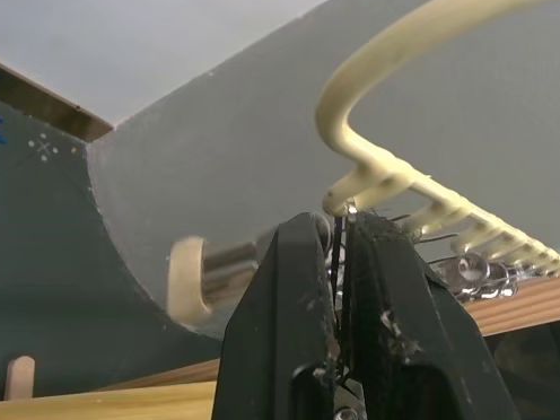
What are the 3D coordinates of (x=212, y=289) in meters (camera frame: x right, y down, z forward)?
(-0.016, 0.018, 0.103)

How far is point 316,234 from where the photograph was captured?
0.081 meters

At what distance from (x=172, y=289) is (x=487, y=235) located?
0.269 feet

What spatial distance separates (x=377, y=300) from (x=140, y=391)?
0.962ft

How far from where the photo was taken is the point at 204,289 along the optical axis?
10.3cm

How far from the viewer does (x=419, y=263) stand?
0.073 metres

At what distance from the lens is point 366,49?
67 millimetres

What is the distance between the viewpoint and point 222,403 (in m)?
0.059

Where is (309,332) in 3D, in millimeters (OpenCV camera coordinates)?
(4, 17, 62)

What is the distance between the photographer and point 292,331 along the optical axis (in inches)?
2.48

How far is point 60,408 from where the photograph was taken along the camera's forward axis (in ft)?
0.887

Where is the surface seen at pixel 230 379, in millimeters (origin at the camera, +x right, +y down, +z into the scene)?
(-7, 23, 61)

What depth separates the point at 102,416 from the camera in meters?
0.287

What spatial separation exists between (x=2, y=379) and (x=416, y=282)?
0.934m

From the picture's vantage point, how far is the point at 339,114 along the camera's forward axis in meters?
0.076
